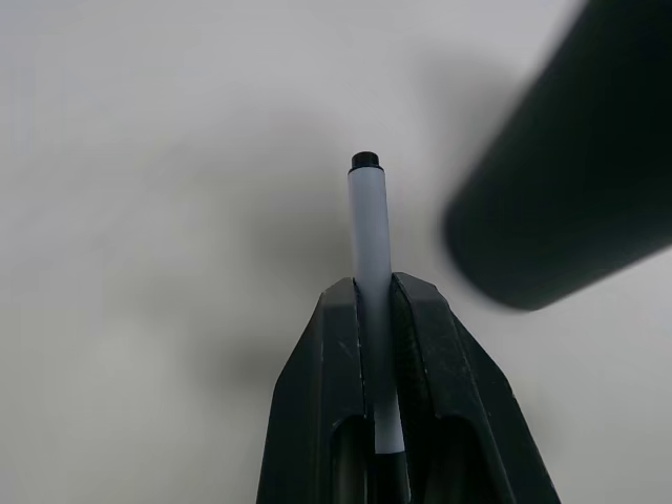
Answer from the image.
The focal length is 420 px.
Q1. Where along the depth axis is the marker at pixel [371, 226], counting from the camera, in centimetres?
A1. 9.4

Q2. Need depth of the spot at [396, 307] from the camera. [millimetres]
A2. 83

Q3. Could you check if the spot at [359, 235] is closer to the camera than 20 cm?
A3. Yes.

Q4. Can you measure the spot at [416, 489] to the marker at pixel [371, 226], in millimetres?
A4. 53

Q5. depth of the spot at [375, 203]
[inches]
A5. 3.8

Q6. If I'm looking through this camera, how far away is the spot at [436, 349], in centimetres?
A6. 6.5

